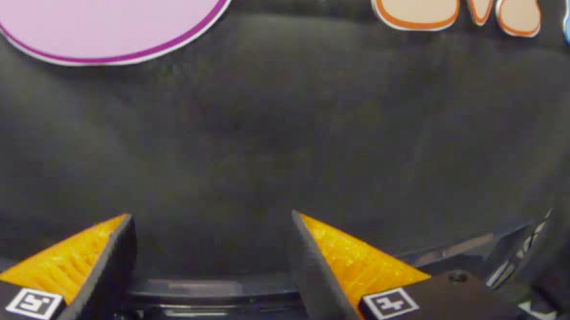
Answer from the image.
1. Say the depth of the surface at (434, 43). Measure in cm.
That's 26.5 cm.
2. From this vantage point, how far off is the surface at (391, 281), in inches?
It's about 3.9 in away.
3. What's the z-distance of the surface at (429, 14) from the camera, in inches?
9.4 in from the camera.
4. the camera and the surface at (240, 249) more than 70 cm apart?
No.
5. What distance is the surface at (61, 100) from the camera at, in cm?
Approximately 24.2 cm.
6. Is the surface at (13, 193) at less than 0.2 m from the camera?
No.
